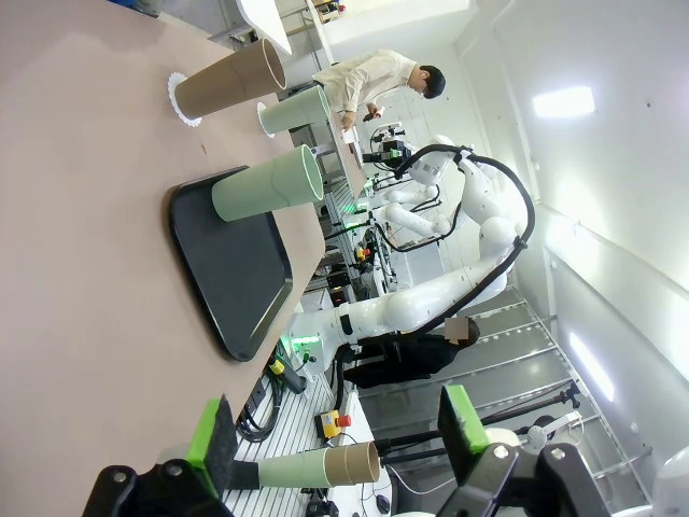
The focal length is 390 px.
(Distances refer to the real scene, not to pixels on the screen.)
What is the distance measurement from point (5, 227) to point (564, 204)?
4063 mm

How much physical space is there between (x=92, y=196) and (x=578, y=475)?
41.7 cm

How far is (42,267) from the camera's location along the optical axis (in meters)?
0.256

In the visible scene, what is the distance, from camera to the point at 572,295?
3672 mm

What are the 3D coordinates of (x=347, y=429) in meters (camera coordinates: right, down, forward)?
(0.016, 0.545, 1.196)

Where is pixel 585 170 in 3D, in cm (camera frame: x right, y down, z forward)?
(208.5, -78.2, 284.7)

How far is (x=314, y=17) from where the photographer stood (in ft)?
10.253

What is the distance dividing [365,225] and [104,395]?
232.1cm

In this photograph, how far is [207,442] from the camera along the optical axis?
106mm

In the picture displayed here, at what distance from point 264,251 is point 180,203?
0.258 meters

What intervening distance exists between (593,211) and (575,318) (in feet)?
4.473

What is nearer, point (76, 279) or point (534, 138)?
point (76, 279)

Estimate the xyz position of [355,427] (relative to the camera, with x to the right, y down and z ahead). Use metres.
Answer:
(0.047, 0.573, 1.274)

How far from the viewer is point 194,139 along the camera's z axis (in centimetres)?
55.9

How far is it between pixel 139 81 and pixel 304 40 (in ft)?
12.274

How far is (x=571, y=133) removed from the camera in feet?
9.488

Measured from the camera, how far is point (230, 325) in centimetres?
53.8

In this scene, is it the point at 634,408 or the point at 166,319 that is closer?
the point at 166,319

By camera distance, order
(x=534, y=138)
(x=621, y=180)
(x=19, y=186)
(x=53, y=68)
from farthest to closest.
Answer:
1. (x=534, y=138)
2. (x=621, y=180)
3. (x=53, y=68)
4. (x=19, y=186)

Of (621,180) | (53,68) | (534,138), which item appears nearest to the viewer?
(53,68)

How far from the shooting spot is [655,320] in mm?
2204

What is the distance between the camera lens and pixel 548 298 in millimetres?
4287

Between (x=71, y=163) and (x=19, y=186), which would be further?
(x=71, y=163)
